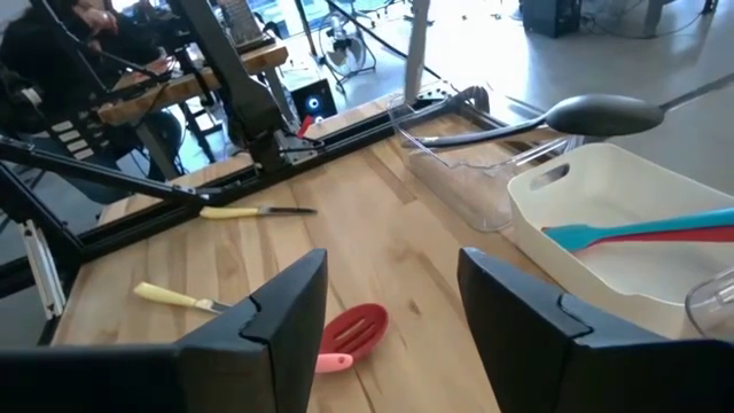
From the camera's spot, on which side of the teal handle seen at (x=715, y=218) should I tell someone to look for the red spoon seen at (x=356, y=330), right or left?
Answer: left
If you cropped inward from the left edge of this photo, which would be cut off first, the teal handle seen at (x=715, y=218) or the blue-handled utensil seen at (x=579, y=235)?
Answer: the blue-handled utensil
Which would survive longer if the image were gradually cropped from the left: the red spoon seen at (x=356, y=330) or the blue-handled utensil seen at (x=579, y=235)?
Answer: the blue-handled utensil
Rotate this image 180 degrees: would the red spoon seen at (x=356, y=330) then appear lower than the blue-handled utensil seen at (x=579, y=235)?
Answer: no
